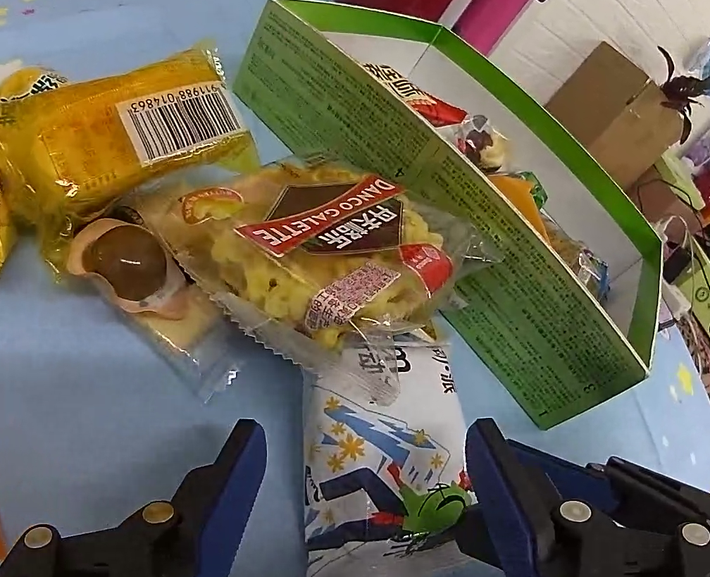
does the barcode at [182, 121] sit further than 20 cm away from the lens
Write 1 for yes and 0 for no.
0
depth of the spot at [353, 215]
Answer in cm.
15.0 cm
What distance separates the spot at [591, 72] from the barcode at [182, 121], in cm?
86.7 cm
